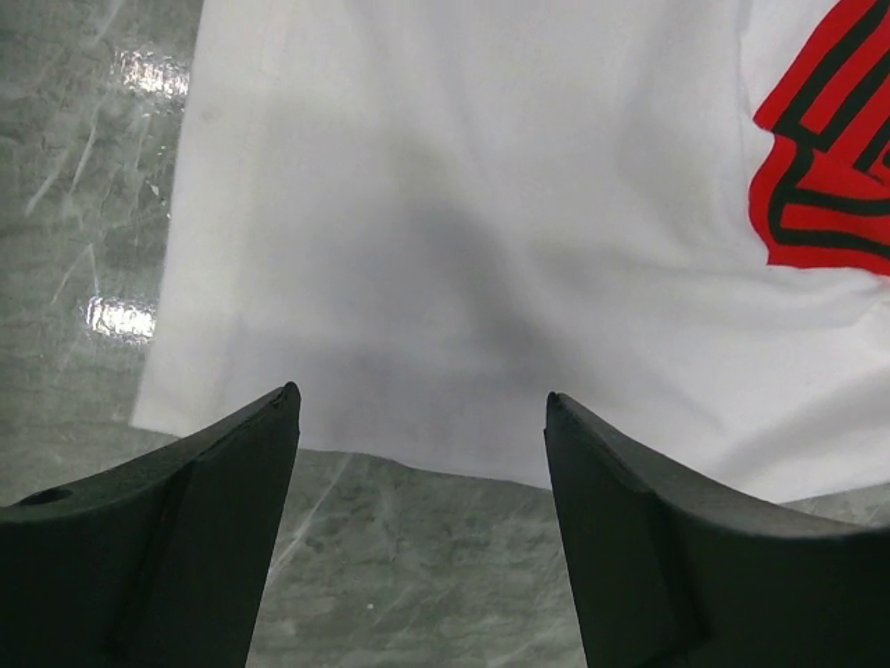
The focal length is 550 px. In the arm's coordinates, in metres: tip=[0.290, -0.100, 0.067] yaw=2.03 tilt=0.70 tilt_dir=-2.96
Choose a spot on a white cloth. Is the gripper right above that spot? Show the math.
White cloth: pixel (459, 209)
Where the gripper would land: (394, 352)
Offset right in the image ≈ 0.023 m
Offset up in the image ≈ 0.052 m
Image right, in the arm's axes = (cos(yaw), sin(yaw)) = (cos(2.03), sin(2.03)) = (-0.443, 0.896)
Image up, in the arm's axes = (-sin(yaw), cos(yaw)) = (-0.896, -0.443)
Move = offset right × image right + offset up × image up = 0.023 × (-0.443, 0.896) + 0.052 × (-0.896, -0.443) = (-0.057, -0.002) m
Target = tip + move = (0.290, -0.100) + (-0.057, -0.002) = (0.233, -0.102) m
Distance to move = √((-0.057)² + (-0.002)²) = 0.057 m
Lined up (within 0.02 m)? 0.057 ≥ 0.02, so no
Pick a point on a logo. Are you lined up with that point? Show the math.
Logo: pixel (821, 188)
Where the gripper would land: (394, 352)
Offset right in the image ≈ 0.170 m
Offset up in the image ≈ 0.063 m
Image right, in the arm's axes = (cos(yaw), sin(yaw)) = (cos(2.03), sin(2.03)) = (-0.443, 0.896)
Image up, in the arm's axes = (-sin(yaw), cos(yaw)) = (-0.896, -0.443)
Move = offset right × image right + offset up × image up = 0.170 × (-0.443, 0.896) + 0.063 × (-0.896, -0.443) = (-0.132, 0.124) m
Target = tip + move = (0.290, -0.100) + (-0.132, 0.124) = (0.158, 0.024) m
Distance to move = √((-0.132)² + 0.124²) = 0.181 m
Lined up (within 0.02 m)? 0.181 ≥ 0.02, so no
